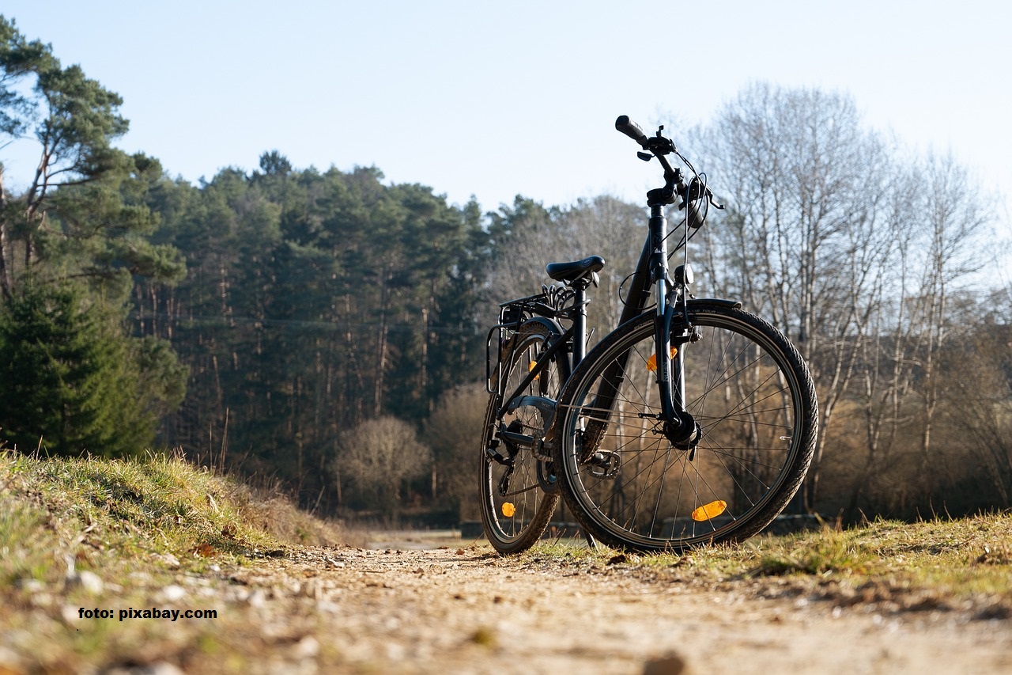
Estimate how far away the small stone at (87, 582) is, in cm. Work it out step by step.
Endpoints: (66, 577), (104, 585)
True size ~ 10.5 cm
Size in the image = sqrt((104 - 66)**2 + (585 - 577)**2) = 39 px
Focal length ~ 920 px
Distance from the camera = focal length * true size / size in the image = 920 * 10.5 / 39 = 247.7 cm
